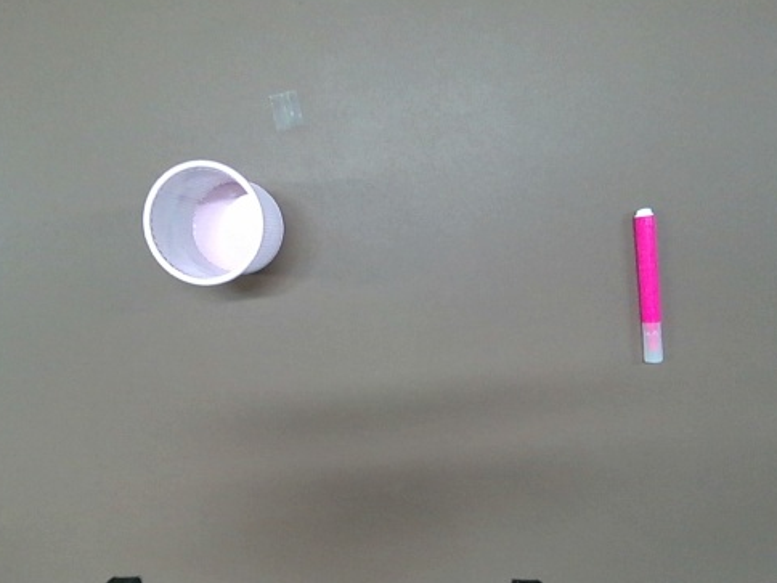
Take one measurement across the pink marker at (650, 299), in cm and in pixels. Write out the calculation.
Physical size ≈ 13.2 cm
Edge pixels: (643, 209), (655, 363)
Size in the image = sqrt((655 - 643)^2 + (363 - 209)^2) = 154 px
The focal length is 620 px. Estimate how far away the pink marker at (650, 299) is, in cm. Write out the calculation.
Depth = focal length * physical size / size in the image = 620 * 13.2 / 154 = 53.1 cm
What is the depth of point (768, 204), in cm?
51.8
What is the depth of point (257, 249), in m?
0.46
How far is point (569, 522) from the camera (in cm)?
57.7
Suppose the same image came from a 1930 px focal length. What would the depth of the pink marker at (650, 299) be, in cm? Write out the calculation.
Depth = focal length * physical size / size in the image = 1930 * 13.2 / 154 = 165.4 cm
